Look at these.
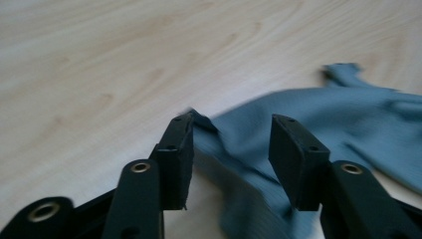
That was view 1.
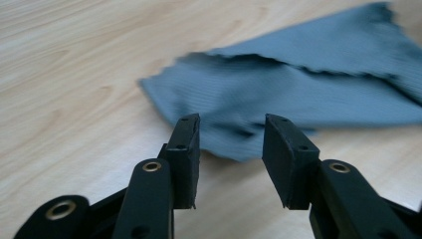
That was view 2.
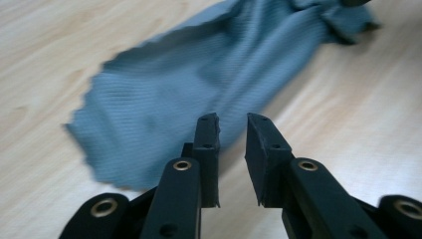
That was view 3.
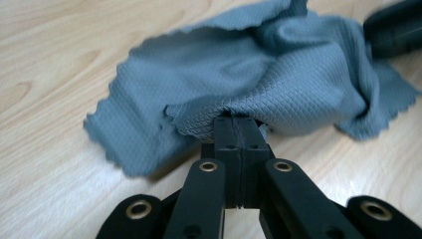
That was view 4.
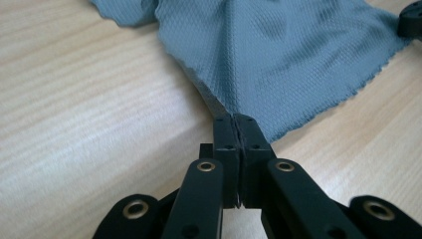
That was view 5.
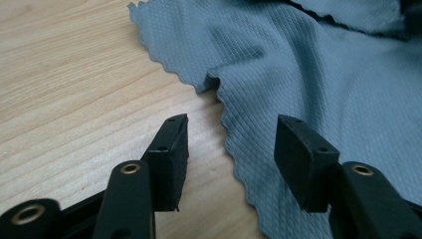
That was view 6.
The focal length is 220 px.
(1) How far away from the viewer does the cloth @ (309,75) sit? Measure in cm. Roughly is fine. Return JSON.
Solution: {"estimate_cm": 13}
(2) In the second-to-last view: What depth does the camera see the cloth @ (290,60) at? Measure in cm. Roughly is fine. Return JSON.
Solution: {"estimate_cm": 16}
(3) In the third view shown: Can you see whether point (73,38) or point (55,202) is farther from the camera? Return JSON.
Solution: {"estimate": "point (73,38)"}
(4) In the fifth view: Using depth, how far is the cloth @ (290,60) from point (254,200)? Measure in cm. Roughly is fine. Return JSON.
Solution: {"estimate_cm": 12}
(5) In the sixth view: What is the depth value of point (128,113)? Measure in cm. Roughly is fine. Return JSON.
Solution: {"estimate_cm": 12}
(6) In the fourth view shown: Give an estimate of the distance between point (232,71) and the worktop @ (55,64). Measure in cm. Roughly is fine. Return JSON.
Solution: {"estimate_cm": 13}
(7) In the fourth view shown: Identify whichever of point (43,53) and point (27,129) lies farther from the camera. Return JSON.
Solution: {"estimate": "point (43,53)"}
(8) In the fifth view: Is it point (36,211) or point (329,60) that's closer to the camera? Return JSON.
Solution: {"estimate": "point (36,211)"}
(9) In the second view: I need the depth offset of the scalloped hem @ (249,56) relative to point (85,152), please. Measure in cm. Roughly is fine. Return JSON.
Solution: {"estimate_cm": 3}
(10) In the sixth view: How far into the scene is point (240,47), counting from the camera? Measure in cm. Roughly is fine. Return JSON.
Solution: {"estimate_cm": 14}
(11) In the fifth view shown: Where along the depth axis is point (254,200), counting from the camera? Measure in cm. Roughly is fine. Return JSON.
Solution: {"estimate_cm": 8}
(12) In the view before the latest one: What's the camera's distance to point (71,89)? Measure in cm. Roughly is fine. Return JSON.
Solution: {"estimate_cm": 13}
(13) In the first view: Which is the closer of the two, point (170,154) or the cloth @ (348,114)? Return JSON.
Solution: {"estimate": "point (170,154)"}
